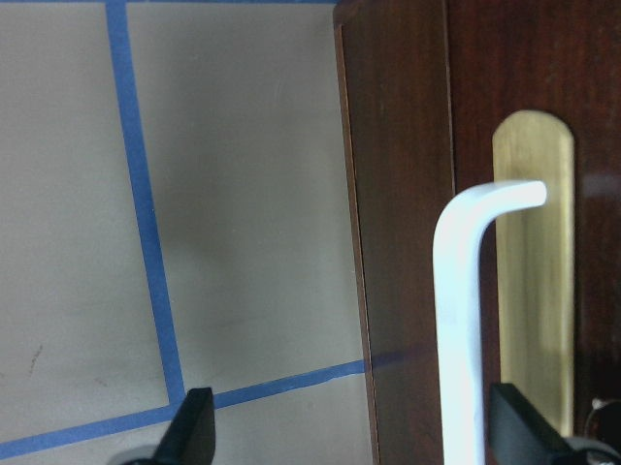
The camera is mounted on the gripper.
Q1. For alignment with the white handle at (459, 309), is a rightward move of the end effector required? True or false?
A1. true

